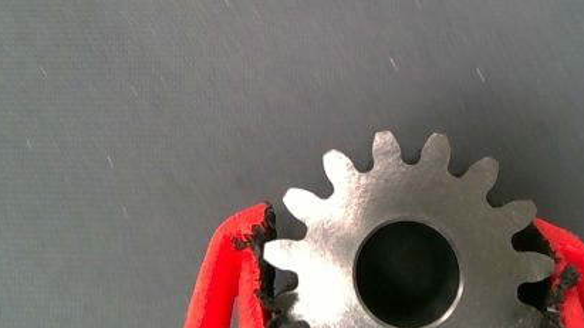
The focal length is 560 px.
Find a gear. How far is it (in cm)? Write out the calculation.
Pixel: (409, 269)
Endpoints: (283, 310), (529, 251)
Span in pixels = sqrt((529 - 283)^2 + (310 - 251)^2) = 253 px
Actual span: about 3.6 cm
Depth = focal length * actual span / span in pixels = 560 * 3.6 / 253 = 8.0 cm
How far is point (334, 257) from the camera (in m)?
0.077
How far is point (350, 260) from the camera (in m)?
0.077
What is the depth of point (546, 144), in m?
0.101
